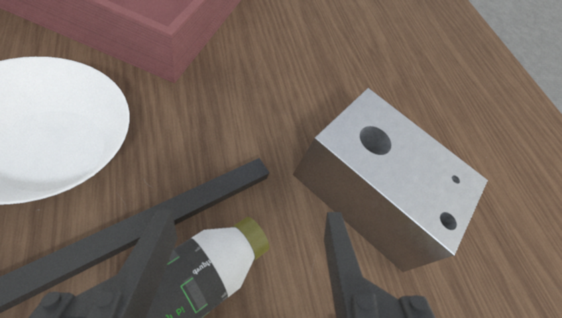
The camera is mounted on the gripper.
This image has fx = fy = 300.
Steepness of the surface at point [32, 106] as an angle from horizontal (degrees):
55
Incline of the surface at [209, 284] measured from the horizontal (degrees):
29
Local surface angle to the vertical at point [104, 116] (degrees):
34
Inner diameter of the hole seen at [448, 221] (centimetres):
1.4
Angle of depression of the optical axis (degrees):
56
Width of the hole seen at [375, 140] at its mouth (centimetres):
2.9
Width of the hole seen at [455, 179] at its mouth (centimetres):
0.8
